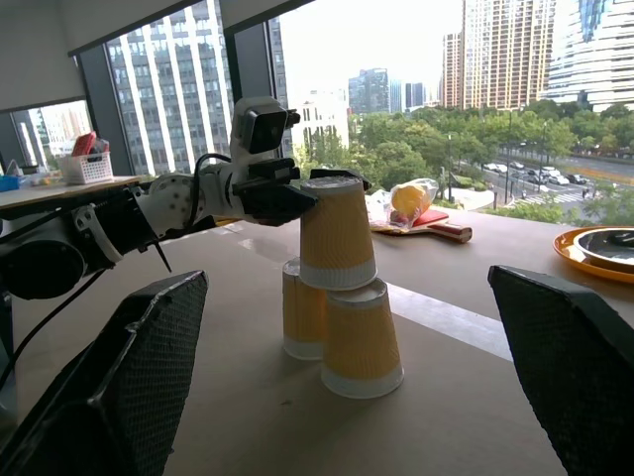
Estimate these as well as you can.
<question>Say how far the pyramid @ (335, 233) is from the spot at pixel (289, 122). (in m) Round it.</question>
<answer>Somewhere around 0.14 m.</answer>
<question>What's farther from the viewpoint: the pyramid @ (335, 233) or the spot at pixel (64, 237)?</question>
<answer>Probably the spot at pixel (64, 237).</answer>
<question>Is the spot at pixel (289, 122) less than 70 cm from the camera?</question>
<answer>yes</answer>
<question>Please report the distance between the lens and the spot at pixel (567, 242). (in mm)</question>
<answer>567 mm.</answer>
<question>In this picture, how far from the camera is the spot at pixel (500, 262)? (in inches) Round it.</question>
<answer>Roughly 22 in.</answer>
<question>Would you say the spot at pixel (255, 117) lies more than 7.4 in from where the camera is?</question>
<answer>yes</answer>
